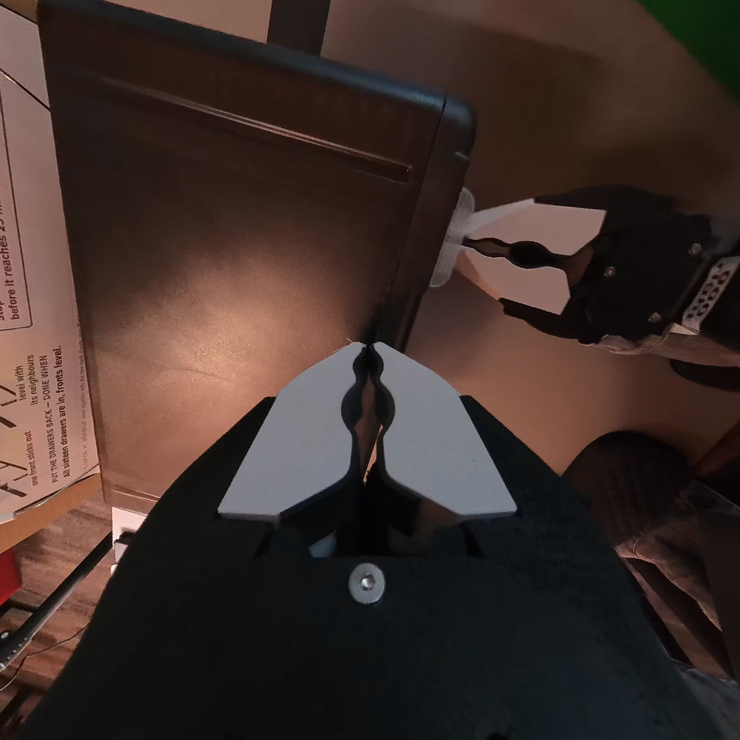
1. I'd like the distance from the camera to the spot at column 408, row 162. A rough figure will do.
Approximately 0.11 m
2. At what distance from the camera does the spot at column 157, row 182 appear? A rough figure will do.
Approximately 0.13 m
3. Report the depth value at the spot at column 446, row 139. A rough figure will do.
Approximately 0.11 m
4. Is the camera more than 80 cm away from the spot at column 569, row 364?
Nope
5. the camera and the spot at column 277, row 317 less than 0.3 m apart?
Yep
